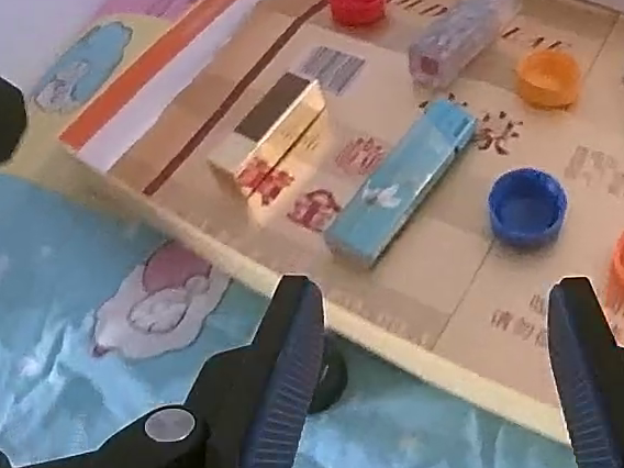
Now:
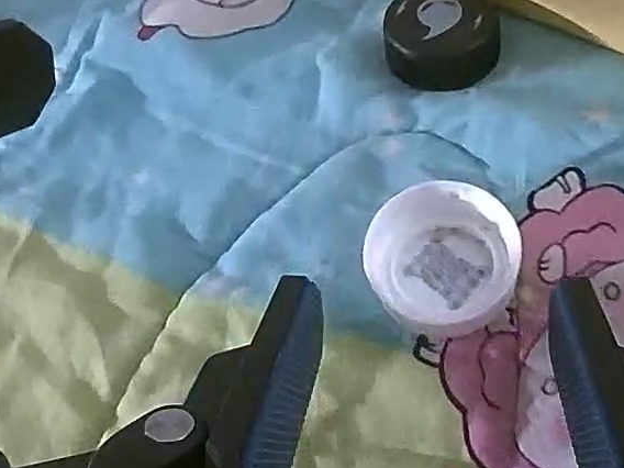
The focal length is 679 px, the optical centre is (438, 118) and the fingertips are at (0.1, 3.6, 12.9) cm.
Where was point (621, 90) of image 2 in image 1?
[430, 419]
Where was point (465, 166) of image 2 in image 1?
out of view
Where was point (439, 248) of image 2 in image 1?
out of view
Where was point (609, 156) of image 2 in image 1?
out of view
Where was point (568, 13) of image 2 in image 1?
[396, 359]
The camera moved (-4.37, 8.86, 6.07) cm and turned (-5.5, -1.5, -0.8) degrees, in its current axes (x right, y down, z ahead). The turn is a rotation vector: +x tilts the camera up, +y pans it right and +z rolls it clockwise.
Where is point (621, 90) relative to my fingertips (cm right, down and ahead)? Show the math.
Same point in image 1: (430, 419)
Lens distortion: too large to triangulate
Estimated depth: about 16.4 cm
Right of the camera = (x - centre x) * depth / focal length = (621 - 438) * 16.4 / 679 = 4.4 cm
Down from the camera = (y - centre y) * depth / focal length = (90 - 118) * 16.4 / 679 = -0.7 cm
From the fingertips = (right, down, depth) - fingertips = (4.4, -0.7, 16.4) - (0.1, 3.6, 12.9) = (4.3, -4.3, 3.5) cm
Would the fingertips close on that exact spot? no
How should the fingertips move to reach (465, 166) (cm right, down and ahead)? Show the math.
Same point in image 1: out of view, so can't triangulate
Estimated depth: about 15.4 cm
Right of the camera = (x - centre x) * depth / focal length = (465 - 438) * 15.4 / 679 = 0.6 cm
Down from the camera = (y - centre y) * depth / focal length = (166 - 118) * 15.4 / 679 = 1.1 cm
From the fingertips = (right, down, depth) - fingertips = (0.6, 1.1, 15.4) - (0.1, 3.6, 12.9) = (0.5, -2.5, 2.5) cm
Would the fingertips close on that exact spot? no
